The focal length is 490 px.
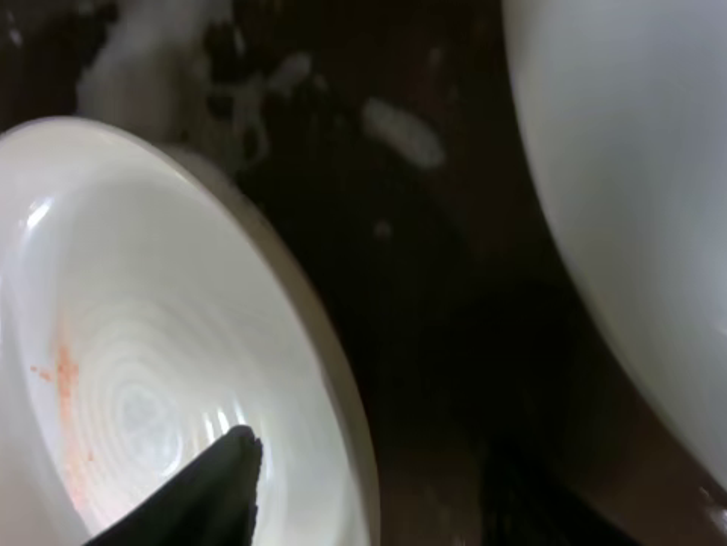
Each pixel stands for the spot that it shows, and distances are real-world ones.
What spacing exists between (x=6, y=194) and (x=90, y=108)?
0.124 ft

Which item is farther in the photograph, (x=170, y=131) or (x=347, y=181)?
(x=170, y=131)

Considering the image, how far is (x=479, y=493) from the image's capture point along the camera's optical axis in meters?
0.11

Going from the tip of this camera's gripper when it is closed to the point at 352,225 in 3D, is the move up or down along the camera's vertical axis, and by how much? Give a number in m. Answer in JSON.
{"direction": "up", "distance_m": 0.045}

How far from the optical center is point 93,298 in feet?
0.52

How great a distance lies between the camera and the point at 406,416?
112mm

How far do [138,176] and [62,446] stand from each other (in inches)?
4.56

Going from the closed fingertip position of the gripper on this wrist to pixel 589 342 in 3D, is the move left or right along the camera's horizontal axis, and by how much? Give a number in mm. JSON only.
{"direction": "right", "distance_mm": 42}

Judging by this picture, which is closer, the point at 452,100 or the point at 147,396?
the point at 452,100

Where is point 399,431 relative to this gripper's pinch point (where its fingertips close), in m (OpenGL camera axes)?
(0.008, -0.002, -0.019)

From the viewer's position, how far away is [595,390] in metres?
0.09

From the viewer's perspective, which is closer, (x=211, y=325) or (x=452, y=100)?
(x=452, y=100)

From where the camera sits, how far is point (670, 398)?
0.279 ft

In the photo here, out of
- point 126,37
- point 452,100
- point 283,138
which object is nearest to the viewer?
point 452,100

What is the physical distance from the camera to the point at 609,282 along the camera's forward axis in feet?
0.29

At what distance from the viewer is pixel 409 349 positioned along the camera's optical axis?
109 millimetres

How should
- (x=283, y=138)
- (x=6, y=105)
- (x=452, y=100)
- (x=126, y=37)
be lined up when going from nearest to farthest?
(x=452, y=100) < (x=283, y=138) < (x=126, y=37) < (x=6, y=105)

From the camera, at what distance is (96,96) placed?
0.491 ft

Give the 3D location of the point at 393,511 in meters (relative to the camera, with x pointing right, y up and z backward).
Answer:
(0.007, -0.058, -0.118)

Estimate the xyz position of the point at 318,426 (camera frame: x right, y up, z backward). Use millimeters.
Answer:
(-11, -38, -122)

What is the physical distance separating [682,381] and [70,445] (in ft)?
0.65

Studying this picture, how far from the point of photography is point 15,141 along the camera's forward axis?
0.14 m

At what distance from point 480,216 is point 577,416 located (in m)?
0.04

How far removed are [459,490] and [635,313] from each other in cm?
5.4

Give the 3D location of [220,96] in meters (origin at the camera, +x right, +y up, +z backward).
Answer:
(-0.036, 0.045, -0.125)

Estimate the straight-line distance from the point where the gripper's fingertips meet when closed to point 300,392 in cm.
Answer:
3.2

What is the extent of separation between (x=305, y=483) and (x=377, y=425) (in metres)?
0.03
